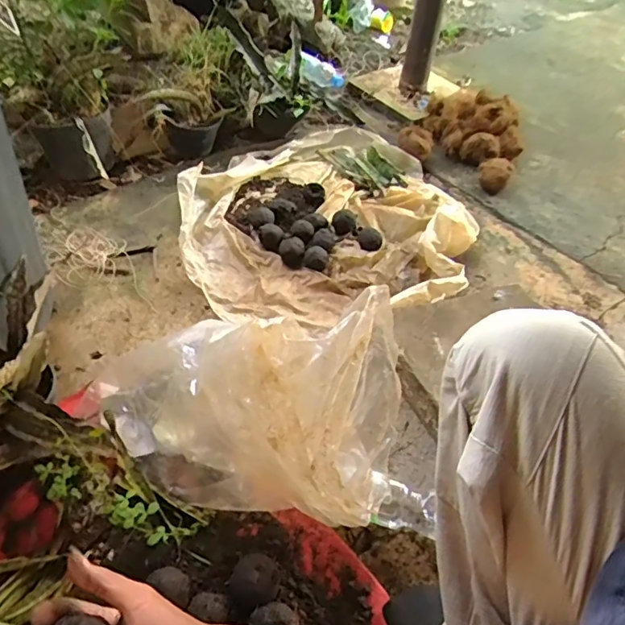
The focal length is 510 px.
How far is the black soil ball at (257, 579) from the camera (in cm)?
61.5
